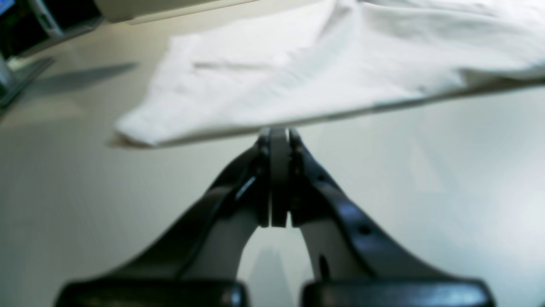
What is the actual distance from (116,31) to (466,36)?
0.83 m

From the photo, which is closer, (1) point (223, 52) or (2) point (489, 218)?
(2) point (489, 218)

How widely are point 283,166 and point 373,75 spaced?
18.2cm

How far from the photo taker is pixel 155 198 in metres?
0.19

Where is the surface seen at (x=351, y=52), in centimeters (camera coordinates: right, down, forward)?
(8.6, -11.9, 26.6)

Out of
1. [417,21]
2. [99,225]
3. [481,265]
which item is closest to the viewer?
[481,265]

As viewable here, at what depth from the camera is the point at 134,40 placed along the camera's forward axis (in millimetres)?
548

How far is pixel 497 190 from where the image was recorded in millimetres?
137

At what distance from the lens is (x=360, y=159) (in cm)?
17.1

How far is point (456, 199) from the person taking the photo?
0.14 m

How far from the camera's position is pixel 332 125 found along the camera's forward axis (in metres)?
0.20

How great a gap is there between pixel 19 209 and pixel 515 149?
42.7 centimetres

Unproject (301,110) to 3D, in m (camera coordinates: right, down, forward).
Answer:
(0.023, -0.043, 0.220)

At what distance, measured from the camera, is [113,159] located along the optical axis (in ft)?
0.79

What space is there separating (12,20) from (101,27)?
0.787 ft

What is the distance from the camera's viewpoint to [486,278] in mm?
112

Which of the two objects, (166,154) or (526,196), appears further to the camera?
(166,154)

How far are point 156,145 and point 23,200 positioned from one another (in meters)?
0.15

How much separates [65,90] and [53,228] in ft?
1.21

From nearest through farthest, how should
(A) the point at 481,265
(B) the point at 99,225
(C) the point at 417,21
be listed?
(A) the point at 481,265
(B) the point at 99,225
(C) the point at 417,21

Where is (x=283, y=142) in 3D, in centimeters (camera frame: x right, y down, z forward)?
(0.3, -0.6, 10.6)

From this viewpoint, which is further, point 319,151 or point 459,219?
point 319,151

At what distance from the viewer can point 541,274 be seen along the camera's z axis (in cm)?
11.0
